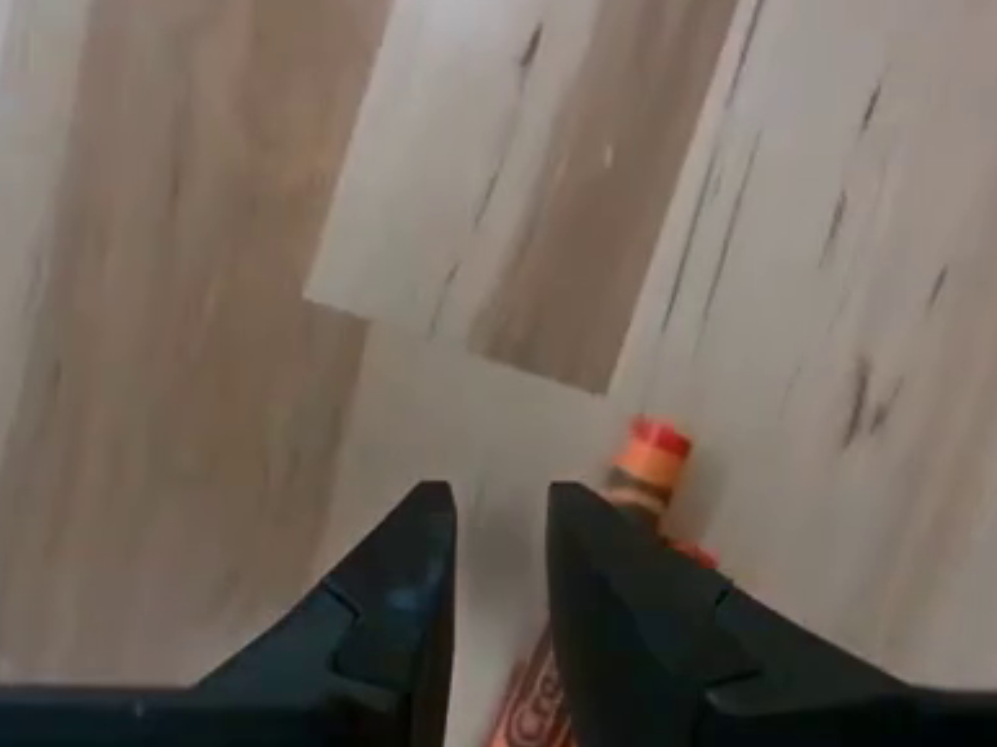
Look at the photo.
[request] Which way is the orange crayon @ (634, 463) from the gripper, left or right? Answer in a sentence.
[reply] That's right.
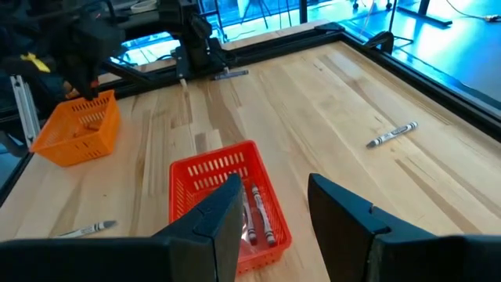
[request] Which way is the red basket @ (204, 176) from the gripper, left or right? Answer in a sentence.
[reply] That's left.
